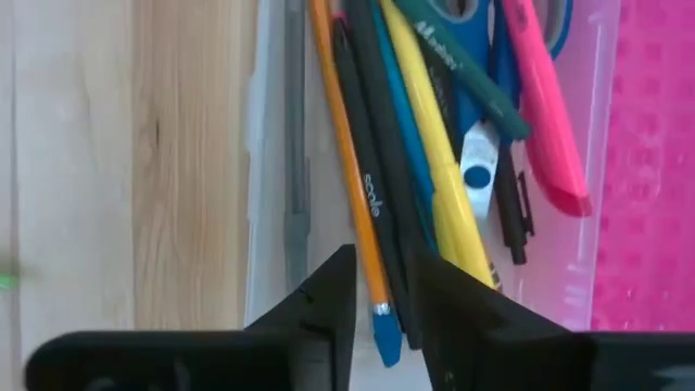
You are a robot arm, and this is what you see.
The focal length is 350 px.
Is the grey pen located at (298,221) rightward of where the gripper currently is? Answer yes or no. no
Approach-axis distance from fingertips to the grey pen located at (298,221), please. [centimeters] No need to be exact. 5 cm
